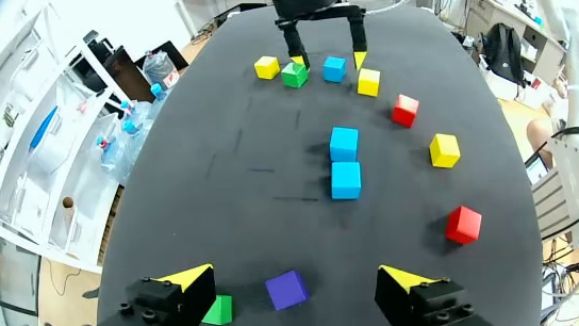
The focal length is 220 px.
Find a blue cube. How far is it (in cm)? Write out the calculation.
Pixel: (346, 184)
Endpoints: (345, 162), (345, 198)
Size in the image = 198 - 162 = 36 px
Real size: about 3.8 cm
Depth = focal length * real size / size in the image = 220 * 3.8 / 36 = 23.2 cm
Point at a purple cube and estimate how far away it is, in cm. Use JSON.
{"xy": [287, 291], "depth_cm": 18.8}
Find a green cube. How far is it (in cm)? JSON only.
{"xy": [218, 314], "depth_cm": 18.6}
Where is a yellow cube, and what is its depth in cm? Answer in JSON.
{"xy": [446, 155], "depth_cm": 21.9}
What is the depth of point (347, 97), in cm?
31.7
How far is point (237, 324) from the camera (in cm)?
20.5
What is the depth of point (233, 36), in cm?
49.2
